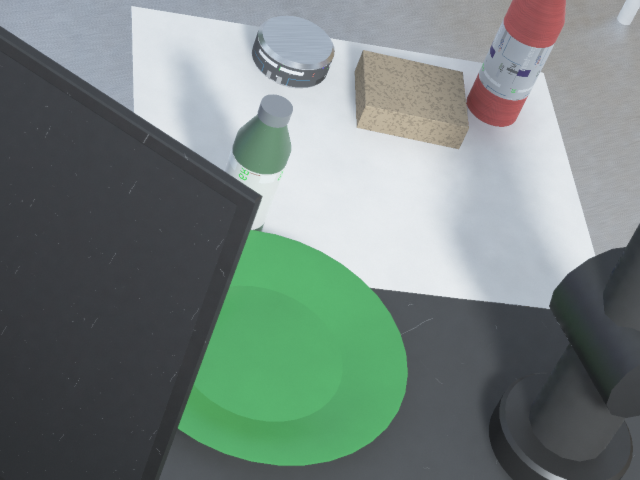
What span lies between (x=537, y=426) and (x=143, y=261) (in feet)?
1.950

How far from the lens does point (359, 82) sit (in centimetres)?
171.3

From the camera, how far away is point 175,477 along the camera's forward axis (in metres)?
1.320

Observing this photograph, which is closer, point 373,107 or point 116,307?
point 116,307

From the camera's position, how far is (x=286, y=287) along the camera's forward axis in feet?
4.895

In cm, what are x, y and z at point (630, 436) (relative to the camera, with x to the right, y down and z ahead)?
(28.1, 17.8, 145.0)

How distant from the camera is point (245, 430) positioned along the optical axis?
136.0 centimetres

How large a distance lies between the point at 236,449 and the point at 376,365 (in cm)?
17.8

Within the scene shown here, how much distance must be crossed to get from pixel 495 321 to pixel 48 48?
123.4 centimetres

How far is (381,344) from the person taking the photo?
1.465m

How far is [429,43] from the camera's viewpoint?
2.849 metres

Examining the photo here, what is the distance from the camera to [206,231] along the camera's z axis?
87.6 centimetres

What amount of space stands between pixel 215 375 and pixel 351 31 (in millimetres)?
1497

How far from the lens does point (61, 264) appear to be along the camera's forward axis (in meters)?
0.956

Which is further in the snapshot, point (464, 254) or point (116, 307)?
point (464, 254)

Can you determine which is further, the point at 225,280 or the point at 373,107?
the point at 373,107

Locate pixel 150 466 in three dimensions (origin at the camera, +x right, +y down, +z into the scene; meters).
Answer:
(-0.108, 0.144, 1.019)
